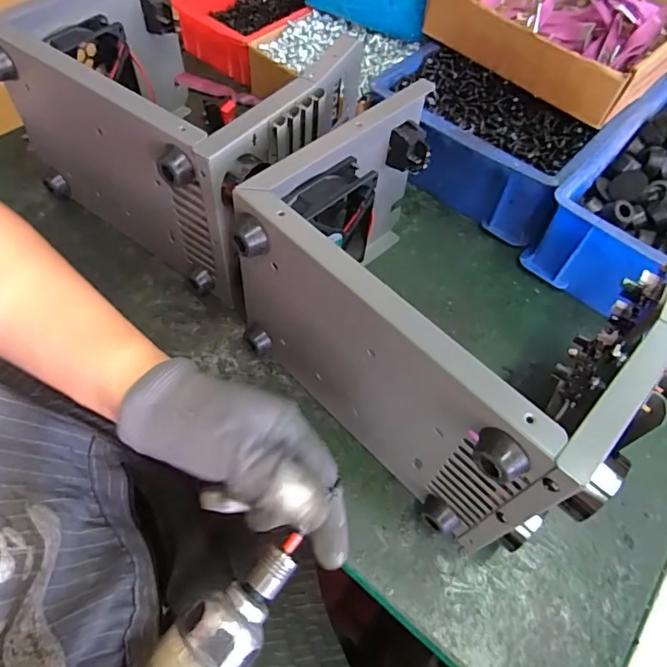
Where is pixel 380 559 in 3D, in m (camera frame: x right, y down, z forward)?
(0.030, 0.147, 0.323)

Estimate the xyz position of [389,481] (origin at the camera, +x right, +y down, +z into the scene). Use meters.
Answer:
(0.039, 0.104, 0.349)

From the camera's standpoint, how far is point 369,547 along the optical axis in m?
0.326

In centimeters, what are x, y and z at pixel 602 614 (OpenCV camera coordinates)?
(17.0, 17.7, 31.3)

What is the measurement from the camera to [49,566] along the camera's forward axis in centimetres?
29.7

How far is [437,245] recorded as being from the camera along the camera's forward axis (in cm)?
47.3

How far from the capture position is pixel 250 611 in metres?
0.236

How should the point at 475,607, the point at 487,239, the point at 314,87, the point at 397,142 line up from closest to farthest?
the point at 475,607 → the point at 314,87 → the point at 397,142 → the point at 487,239

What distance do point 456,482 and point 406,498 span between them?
0.064m

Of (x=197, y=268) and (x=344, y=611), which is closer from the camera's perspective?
(x=197, y=268)

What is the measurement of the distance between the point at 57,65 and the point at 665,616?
1.766ft

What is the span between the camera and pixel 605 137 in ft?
1.470

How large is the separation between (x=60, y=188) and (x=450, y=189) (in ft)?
1.211

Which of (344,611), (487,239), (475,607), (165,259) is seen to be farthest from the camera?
(344,611)

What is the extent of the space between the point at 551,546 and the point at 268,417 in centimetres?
21.7

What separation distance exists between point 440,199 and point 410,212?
3.9 cm

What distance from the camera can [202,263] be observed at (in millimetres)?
396

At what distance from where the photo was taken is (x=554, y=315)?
1.458 ft

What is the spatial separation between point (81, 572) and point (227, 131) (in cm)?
31.3

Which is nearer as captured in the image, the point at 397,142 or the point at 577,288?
the point at 397,142

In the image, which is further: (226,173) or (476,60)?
(476,60)

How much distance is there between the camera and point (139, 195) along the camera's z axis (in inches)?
15.23

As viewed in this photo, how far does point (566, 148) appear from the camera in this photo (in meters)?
0.459
